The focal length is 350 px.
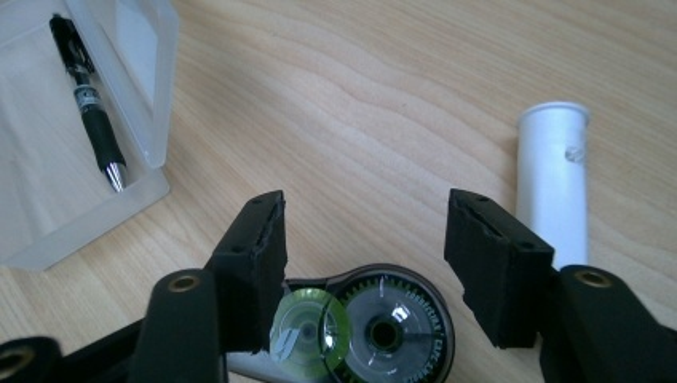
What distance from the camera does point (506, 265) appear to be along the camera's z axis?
7.0 cm

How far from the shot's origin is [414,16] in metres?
0.199

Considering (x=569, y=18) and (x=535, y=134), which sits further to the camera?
(x=569, y=18)

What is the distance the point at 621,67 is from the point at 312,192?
0.547 ft

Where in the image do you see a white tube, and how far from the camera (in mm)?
(554, 184), 129 mm

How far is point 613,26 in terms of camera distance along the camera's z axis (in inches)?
7.20

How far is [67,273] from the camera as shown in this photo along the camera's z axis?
0.158m

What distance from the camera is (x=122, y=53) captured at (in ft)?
0.694

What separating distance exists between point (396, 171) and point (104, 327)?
0.473 feet

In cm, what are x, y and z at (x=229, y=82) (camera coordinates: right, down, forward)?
(-6.1, -6.1, 19.3)

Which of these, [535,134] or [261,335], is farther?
[535,134]

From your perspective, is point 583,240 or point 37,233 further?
point 37,233

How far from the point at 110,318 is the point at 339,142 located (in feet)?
0.418

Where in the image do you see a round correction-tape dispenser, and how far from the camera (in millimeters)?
[368,327], 88 millimeters

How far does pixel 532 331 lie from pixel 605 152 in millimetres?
126

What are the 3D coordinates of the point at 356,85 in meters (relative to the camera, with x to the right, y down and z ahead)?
(0.010, -0.056, 0.184)

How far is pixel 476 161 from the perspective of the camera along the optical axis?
0.525 ft

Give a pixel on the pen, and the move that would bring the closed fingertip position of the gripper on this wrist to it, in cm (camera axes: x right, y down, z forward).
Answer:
[87, 102], offset (-14.1, -5.3, 6.8)

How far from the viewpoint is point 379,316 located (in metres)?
0.089

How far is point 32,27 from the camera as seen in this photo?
228 millimetres
